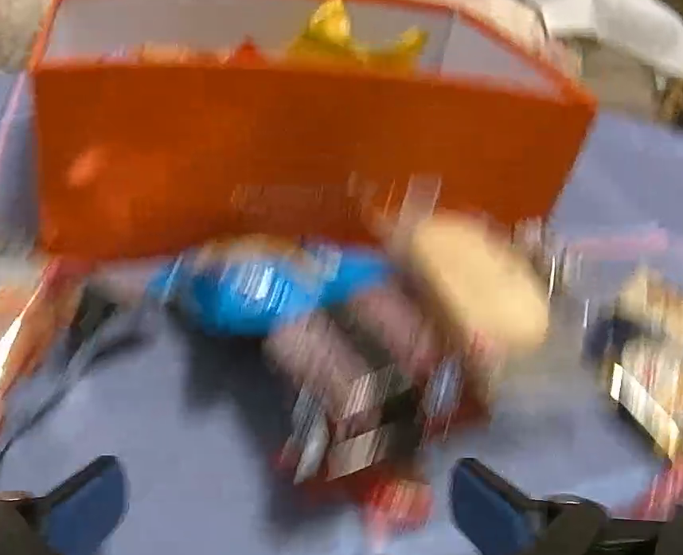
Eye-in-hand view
Query: The spot at 392,153 or the spot at 380,404, farther from camera?
Result: The more distant is the spot at 392,153.
Query: Determine whether the spot at 357,283 is located at a distance greater than 10 cm from the camera. Reply YES or NO.
Result: YES
Query: Where along the depth axis is the spot at 493,340, counting from the camera? Round it.
Result: Depth: 23 cm.
Query: In this image, which is closer: the spot at 297,306 or the spot at 334,21?
Result: The spot at 297,306 is in front.
Query: distance camera the spot at 25,5
Round it.
Result: Depth: 65 cm.
